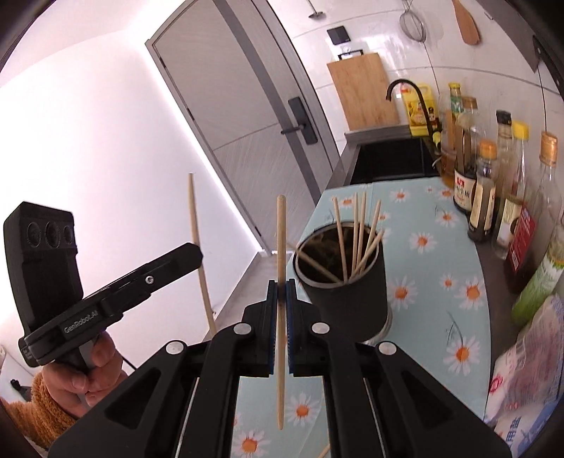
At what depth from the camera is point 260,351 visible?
7.0 centimetres

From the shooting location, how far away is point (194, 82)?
1.08 meters

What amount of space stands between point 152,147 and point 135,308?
1033 millimetres

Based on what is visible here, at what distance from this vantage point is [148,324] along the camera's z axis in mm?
1105

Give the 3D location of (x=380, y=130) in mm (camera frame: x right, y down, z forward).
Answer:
(486, -500, 878)

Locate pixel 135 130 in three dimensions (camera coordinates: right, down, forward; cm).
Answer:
(-92.9, -66.6, 105.0)

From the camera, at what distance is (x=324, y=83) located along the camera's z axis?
847mm

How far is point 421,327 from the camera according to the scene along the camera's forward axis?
0.838 ft

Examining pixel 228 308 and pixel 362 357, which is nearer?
pixel 362 357

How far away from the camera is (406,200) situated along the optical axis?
48.9cm

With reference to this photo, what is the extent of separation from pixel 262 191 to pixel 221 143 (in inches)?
17.90

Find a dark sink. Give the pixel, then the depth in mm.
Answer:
(387,158), 892 mm

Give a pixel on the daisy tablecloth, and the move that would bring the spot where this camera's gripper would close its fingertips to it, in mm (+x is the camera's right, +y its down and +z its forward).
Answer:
[433, 282], offset (266, 46, 171)

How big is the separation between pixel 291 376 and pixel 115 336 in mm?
1232

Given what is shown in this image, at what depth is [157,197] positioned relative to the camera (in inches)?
48.49

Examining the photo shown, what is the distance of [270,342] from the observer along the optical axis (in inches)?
2.92

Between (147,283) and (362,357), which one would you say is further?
(147,283)

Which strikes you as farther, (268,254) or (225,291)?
(268,254)

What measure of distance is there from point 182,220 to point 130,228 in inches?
15.40
